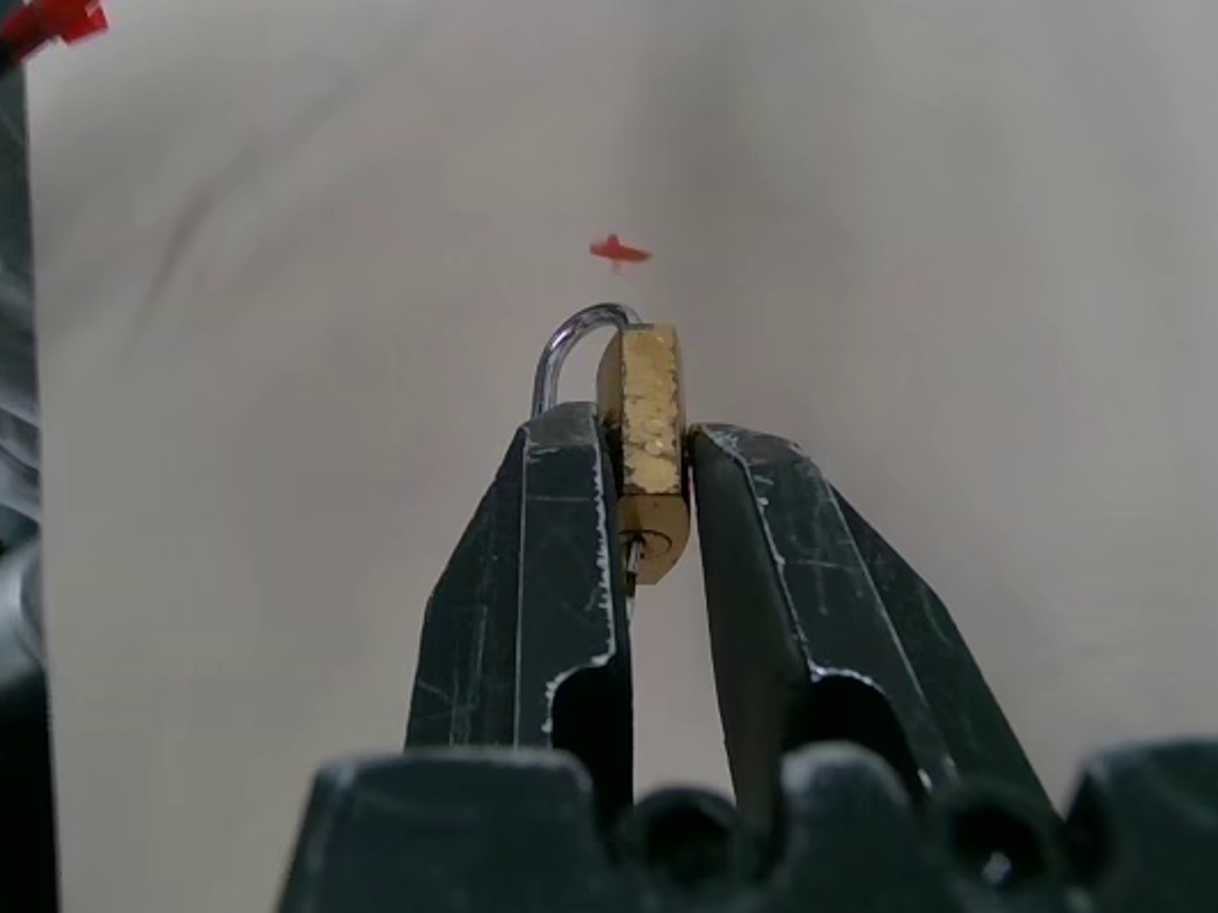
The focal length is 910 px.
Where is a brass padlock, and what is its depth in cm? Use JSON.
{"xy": [638, 388], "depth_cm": 10.4}
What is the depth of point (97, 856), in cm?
19.8
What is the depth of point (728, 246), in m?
0.221
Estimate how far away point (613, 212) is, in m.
0.237
